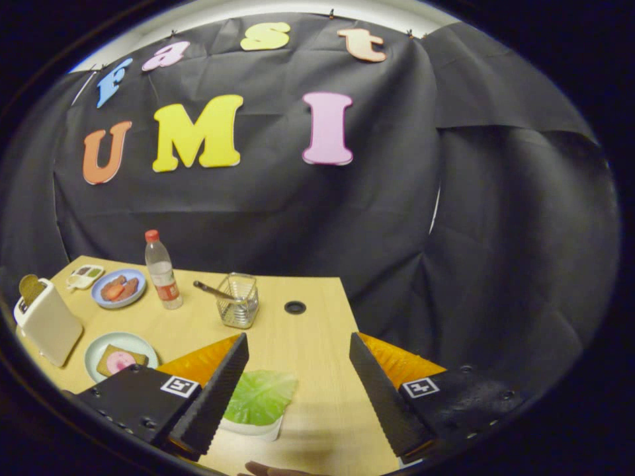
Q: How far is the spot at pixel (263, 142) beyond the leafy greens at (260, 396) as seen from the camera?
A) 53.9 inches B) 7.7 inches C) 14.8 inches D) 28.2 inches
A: C)
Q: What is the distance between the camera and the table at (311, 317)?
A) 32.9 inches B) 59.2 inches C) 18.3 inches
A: C)
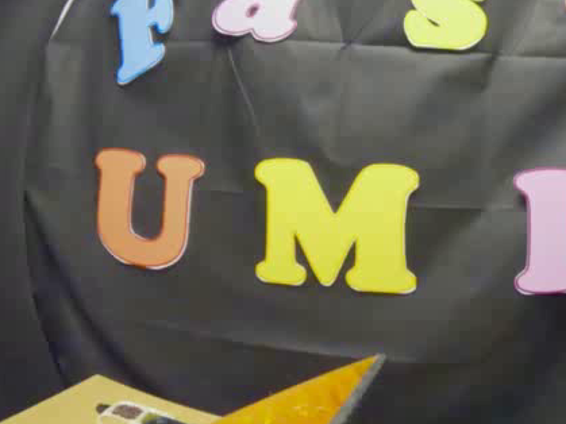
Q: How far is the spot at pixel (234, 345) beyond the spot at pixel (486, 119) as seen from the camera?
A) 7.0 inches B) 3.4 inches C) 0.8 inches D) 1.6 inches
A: A)
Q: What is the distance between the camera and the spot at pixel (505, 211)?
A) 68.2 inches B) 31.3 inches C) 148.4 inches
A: B)
